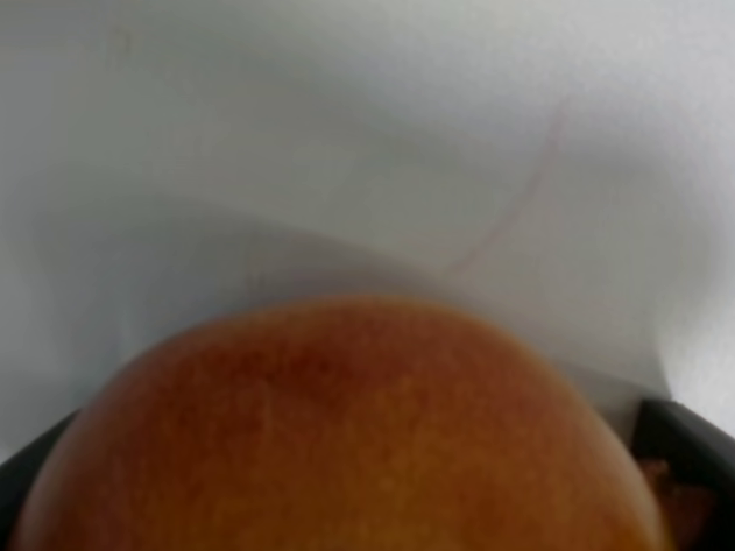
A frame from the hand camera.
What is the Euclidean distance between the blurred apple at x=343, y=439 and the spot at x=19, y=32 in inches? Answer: 2.9 inches.
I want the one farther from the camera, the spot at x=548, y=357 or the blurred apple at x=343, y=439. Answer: The spot at x=548, y=357.
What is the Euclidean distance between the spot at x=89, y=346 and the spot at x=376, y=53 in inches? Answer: 2.5 inches.
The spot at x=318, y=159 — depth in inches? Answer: 4.1 inches.
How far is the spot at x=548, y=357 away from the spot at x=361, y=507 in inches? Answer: 2.0 inches.
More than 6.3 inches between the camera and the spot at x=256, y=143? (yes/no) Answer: No.
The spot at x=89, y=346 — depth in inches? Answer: 4.5 inches.
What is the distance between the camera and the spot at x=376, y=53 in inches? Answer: 4.0 inches.
